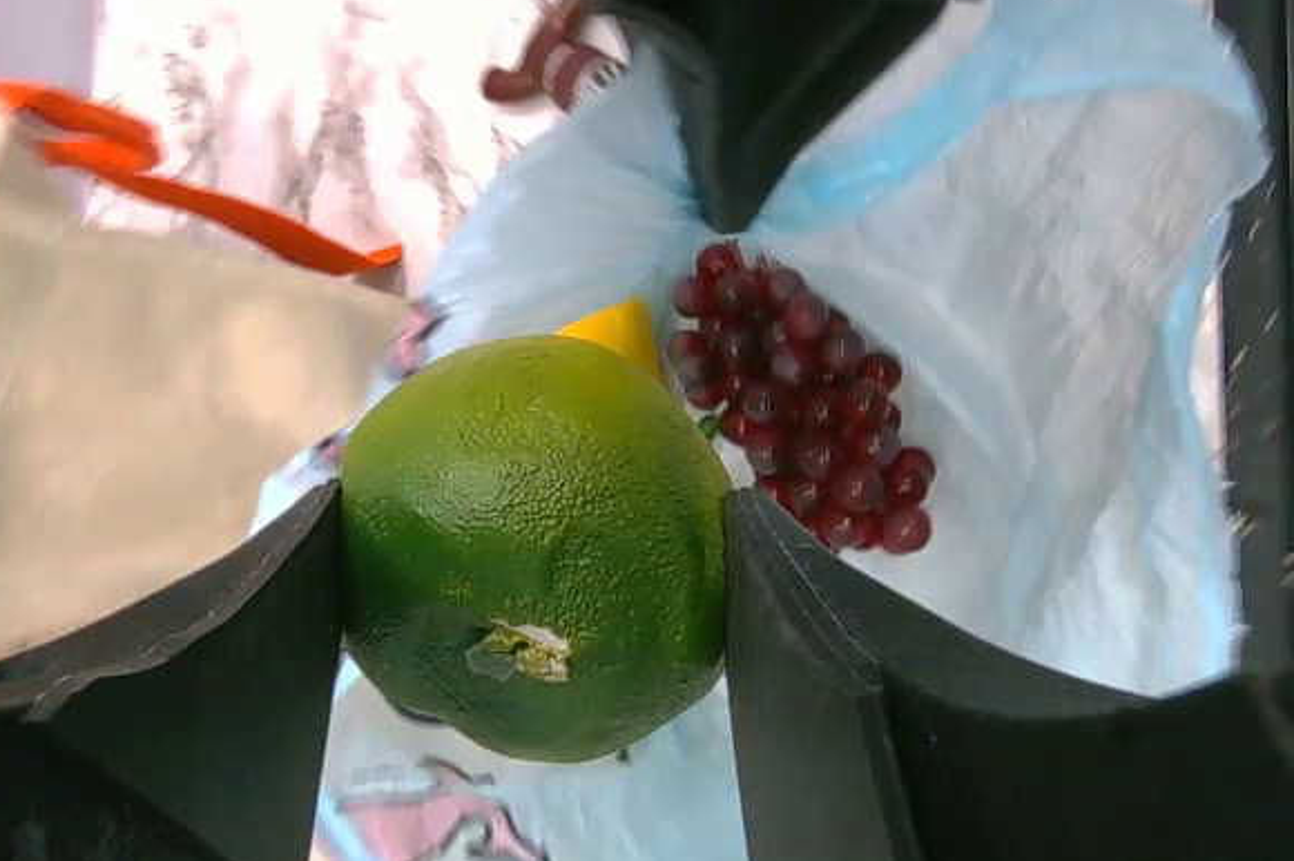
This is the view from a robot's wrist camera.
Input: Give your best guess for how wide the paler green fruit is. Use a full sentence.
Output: The real-world width of the paler green fruit is close to 5.6 cm.
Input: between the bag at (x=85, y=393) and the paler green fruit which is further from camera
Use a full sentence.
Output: Given the bag at (x=85, y=393) and the paler green fruit, the farther one from the lens is the bag.
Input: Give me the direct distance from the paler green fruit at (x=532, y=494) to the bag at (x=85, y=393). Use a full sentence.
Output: Going straight from the paler green fruit at (x=532, y=494) to the bag at (x=85, y=393) covers 28.1 cm.
